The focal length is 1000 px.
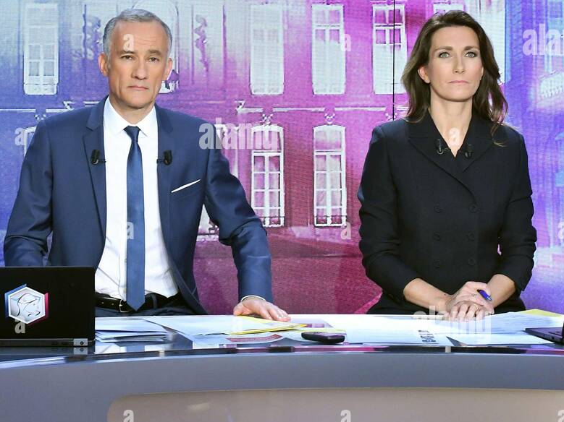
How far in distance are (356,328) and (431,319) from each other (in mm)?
268

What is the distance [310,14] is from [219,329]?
104 inches

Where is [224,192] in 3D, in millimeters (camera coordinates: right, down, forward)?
(-208, -66, 3577)

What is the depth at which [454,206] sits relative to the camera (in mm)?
3386

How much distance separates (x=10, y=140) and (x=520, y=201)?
7.91ft

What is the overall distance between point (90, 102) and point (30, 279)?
2680mm

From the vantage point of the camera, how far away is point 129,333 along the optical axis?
7.54 ft

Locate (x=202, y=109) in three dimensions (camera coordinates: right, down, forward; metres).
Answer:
(-0.38, -0.48, 4.68)

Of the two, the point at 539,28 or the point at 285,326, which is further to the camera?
the point at 539,28

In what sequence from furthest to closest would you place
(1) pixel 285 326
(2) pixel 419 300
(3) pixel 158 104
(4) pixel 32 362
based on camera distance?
1. (3) pixel 158 104
2. (2) pixel 419 300
3. (1) pixel 285 326
4. (4) pixel 32 362

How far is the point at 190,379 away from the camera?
6.32 ft

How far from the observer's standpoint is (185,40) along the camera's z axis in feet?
15.2

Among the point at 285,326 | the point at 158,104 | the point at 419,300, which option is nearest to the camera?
the point at 285,326

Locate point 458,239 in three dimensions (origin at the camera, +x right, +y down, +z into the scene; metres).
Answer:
(0.59, 0.10, 3.39)

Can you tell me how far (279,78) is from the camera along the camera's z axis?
471 cm

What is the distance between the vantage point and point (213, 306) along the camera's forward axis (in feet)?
15.6

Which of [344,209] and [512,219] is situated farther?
[344,209]

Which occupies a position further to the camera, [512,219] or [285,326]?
[512,219]

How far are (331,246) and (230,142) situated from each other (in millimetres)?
691

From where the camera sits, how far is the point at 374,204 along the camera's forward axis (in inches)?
135

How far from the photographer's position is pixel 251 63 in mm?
4701

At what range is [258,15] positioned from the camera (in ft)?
15.4

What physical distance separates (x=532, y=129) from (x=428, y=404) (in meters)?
3.06
